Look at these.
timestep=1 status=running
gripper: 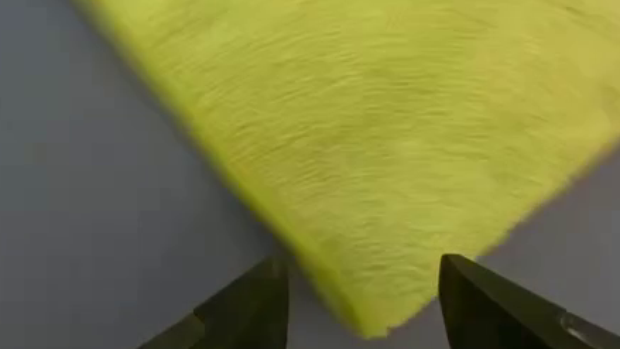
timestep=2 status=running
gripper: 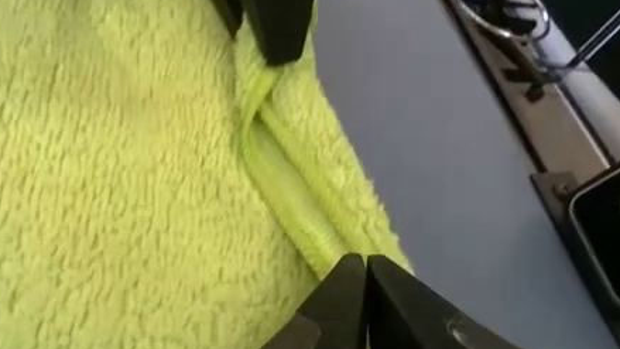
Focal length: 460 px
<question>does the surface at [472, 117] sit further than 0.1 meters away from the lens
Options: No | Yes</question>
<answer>Yes</answer>
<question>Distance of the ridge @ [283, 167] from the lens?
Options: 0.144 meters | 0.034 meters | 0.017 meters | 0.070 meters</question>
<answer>0.144 meters</answer>
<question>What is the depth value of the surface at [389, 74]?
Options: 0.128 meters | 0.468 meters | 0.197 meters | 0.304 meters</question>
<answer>0.197 meters</answer>
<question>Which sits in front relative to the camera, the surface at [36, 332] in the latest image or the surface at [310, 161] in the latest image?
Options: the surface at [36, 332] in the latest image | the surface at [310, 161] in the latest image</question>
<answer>the surface at [36, 332] in the latest image</answer>
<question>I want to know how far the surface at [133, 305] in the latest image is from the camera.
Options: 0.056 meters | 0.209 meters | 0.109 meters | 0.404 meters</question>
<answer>0.109 meters</answer>
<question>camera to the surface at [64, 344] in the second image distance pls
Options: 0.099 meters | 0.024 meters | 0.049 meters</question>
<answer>0.099 meters</answer>
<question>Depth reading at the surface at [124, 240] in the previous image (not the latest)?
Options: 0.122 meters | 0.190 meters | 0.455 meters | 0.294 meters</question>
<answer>0.122 meters</answer>
